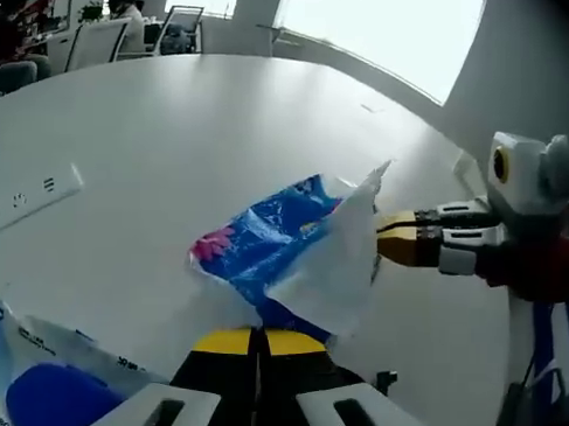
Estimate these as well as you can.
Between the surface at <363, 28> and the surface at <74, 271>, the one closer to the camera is the surface at <74, 271>.
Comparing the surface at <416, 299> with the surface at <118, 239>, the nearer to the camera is the surface at <118, 239>.
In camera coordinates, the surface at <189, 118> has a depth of 344mm.
